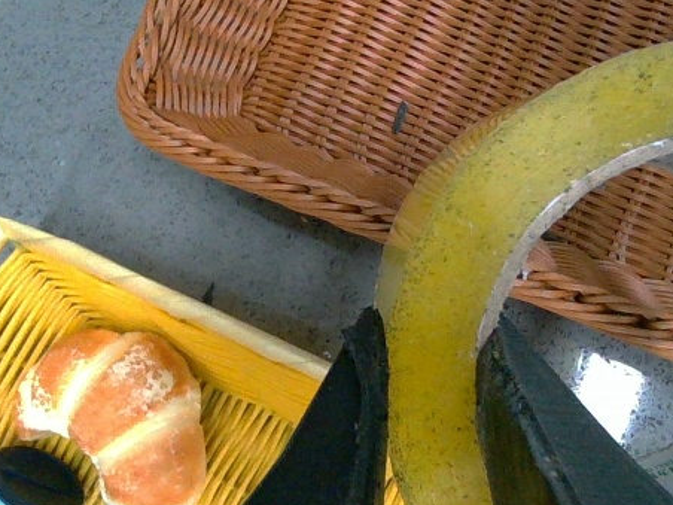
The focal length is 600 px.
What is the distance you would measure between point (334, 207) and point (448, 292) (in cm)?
15.4

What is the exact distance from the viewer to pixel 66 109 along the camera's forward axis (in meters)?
0.355

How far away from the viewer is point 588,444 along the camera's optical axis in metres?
0.068

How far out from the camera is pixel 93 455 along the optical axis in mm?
253

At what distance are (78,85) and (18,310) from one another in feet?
0.473

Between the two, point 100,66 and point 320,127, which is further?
point 100,66

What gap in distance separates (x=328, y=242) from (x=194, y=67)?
0.360 feet

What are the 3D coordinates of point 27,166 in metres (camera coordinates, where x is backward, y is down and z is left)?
(-0.352, -0.051, 0.179)

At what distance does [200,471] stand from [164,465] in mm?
17

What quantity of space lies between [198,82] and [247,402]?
159 millimetres

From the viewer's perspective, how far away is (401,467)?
0.093 meters

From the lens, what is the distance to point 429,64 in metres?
0.306

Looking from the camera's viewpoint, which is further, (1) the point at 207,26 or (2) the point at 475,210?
(1) the point at 207,26

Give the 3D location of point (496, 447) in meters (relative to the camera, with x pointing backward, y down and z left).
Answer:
(-0.087, 0.028, -0.023)

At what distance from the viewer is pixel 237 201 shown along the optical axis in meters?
0.323

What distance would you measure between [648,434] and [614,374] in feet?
0.095

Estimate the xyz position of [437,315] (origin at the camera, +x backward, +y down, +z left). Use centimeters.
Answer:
(-9.2, 1.0, -1.6)

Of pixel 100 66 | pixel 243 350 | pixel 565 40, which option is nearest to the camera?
pixel 243 350

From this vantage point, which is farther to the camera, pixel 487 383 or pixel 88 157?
pixel 88 157

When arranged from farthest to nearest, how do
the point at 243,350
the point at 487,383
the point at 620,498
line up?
the point at 243,350 > the point at 487,383 > the point at 620,498

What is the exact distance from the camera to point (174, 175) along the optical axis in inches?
13.10

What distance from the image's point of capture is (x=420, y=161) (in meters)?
0.298

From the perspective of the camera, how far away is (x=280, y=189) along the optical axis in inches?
9.73
